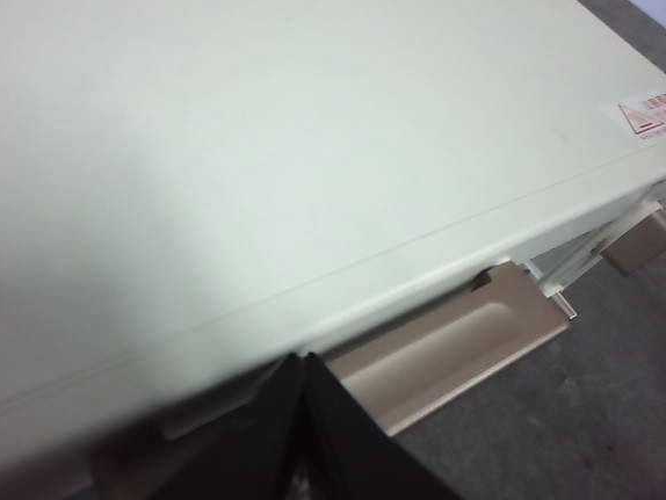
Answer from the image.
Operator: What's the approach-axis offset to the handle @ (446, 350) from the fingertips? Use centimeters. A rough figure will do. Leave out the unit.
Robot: 2
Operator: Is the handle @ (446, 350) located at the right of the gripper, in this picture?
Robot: Yes
